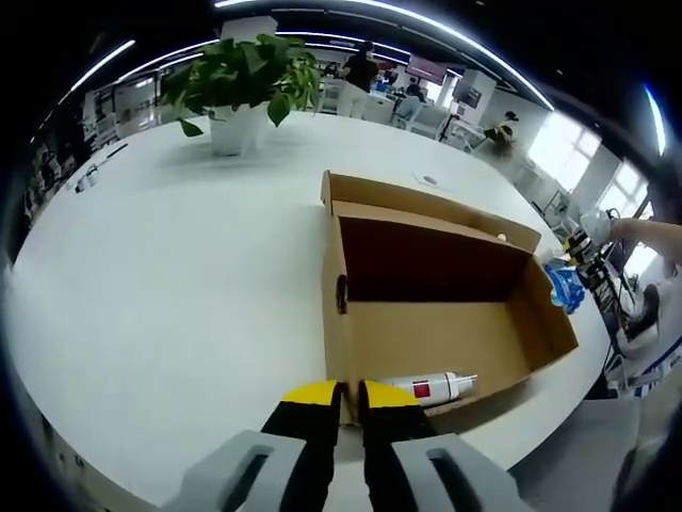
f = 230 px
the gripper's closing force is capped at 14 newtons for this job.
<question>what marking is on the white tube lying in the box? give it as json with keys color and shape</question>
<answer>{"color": "red", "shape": "square"}</answer>
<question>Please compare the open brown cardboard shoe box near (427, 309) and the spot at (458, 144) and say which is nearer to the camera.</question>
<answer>open brown cardboard shoe box near (427, 309)</answer>
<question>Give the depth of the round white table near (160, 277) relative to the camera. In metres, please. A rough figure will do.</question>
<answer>0.20</answer>
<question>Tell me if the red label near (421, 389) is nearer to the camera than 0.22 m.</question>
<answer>yes</answer>
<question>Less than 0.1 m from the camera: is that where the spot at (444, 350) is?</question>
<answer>no</answer>
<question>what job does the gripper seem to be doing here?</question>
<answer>handling the cardboard box</answer>
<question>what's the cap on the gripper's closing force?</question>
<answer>the closing force is capped at 14 newtons.</answer>
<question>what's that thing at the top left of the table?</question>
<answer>it's a leafy green plant in a white pot.</answer>
